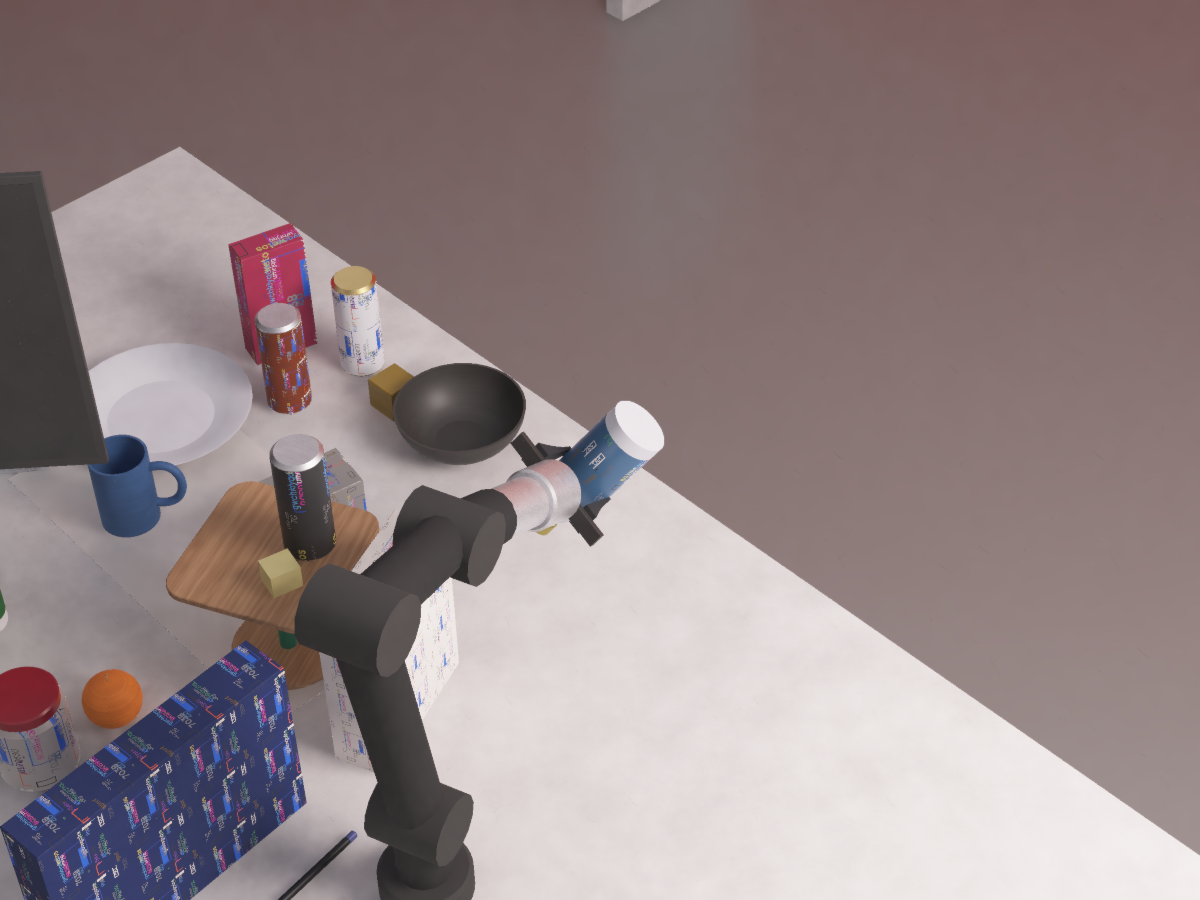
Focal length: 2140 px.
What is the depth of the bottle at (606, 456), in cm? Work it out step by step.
Actual size ~ 9.5 cm
Edge pixels: (579, 482), (650, 415)
Size in the image = sqrt((650 - 579)**2 + (482 - 415)**2) = 98 px
Distance = focal length * actual size / size in the image = 2140 * 9.5 / 98 = 207.4 cm
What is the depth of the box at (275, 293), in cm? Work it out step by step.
Actual size ~ 8.7 cm
Edge pixels: (237, 300), (309, 288)
Size in the image = sqrt((309 - 237)**2 + (300 - 288)**2) = 73 px
Distance = focal length * actual size / size in the image = 2140 * 8.7 / 73 = 255.0 cm
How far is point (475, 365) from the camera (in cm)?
251.5
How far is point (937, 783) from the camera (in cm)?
213.1
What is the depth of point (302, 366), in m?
2.495
